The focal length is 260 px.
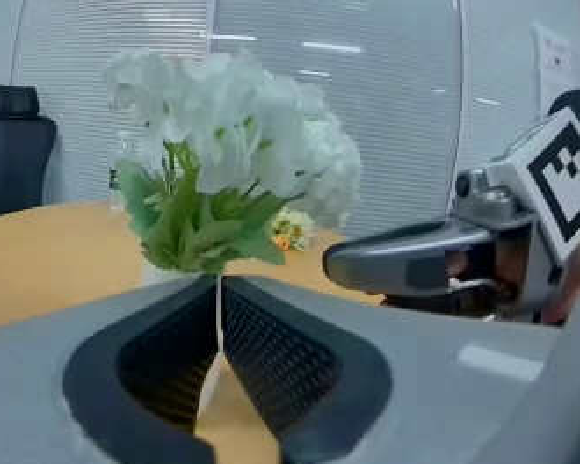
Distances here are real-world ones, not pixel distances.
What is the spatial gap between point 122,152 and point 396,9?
119.2 centimetres

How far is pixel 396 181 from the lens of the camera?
43.36 inches

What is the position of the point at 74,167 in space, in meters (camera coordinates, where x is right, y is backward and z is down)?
(-0.979, -0.941, -0.240)

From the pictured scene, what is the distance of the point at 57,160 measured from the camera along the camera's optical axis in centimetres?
91.6

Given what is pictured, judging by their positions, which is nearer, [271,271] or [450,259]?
[450,259]

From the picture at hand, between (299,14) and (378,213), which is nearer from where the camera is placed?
(299,14)

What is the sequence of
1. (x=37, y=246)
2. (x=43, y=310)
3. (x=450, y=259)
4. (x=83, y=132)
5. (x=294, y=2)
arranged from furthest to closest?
1. (x=83, y=132)
2. (x=294, y=2)
3. (x=37, y=246)
4. (x=43, y=310)
5. (x=450, y=259)

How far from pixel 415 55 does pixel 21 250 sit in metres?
1.413

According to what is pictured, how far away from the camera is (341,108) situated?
0.972m

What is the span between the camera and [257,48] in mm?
850

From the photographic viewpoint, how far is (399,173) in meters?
1.091

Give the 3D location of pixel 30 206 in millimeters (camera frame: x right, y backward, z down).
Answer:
(-1076, -802, -28)

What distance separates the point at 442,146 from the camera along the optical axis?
1.075 meters

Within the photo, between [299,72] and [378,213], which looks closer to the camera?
[299,72]

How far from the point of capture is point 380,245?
0.171 meters

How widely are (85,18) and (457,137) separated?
5.832 feet

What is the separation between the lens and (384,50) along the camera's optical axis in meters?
0.909

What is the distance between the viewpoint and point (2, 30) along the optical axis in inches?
23.23

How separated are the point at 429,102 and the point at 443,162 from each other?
26.0cm

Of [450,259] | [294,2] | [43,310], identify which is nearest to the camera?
[450,259]

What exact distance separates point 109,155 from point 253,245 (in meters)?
1.145

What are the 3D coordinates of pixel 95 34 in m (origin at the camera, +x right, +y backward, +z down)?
(-0.829, -0.726, -0.829)

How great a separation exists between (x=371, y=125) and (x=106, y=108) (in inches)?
44.50
